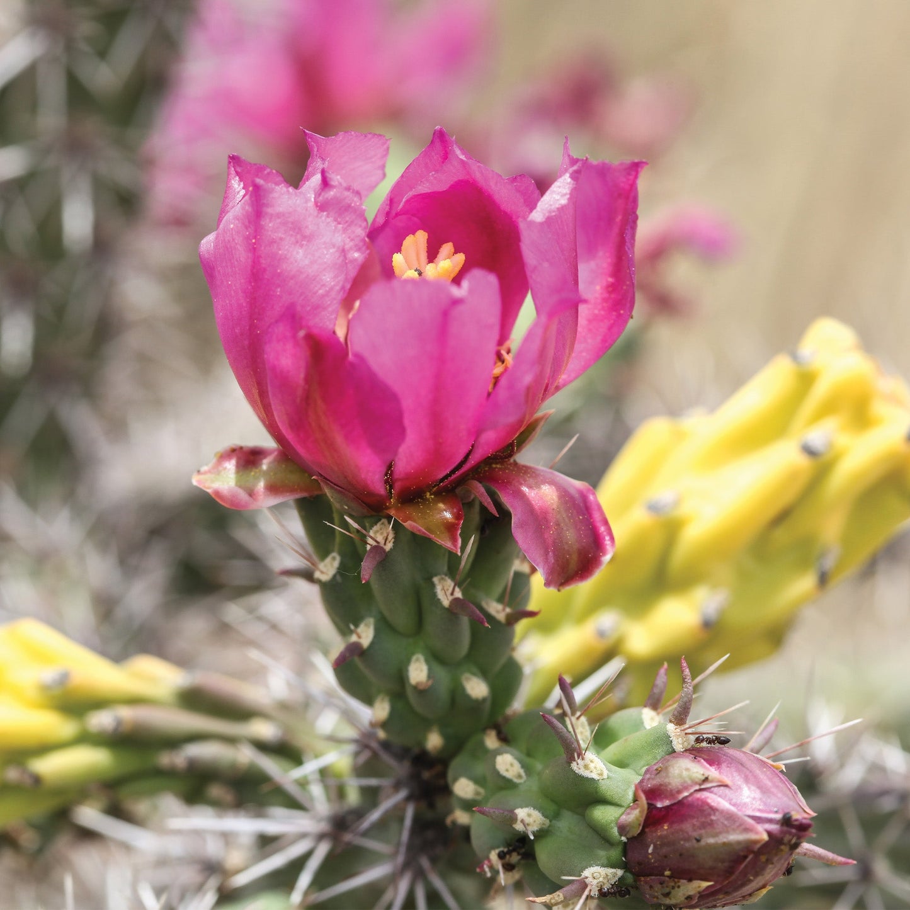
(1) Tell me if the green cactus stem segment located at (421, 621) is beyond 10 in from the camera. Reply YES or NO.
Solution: NO.
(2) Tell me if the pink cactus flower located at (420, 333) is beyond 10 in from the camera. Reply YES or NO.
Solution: NO.
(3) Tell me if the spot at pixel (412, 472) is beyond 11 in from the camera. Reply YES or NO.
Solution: NO.
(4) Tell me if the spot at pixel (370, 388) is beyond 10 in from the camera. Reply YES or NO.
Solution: NO.
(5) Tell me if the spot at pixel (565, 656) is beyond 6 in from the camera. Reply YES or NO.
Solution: YES.
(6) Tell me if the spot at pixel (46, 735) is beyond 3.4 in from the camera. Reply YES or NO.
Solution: YES.
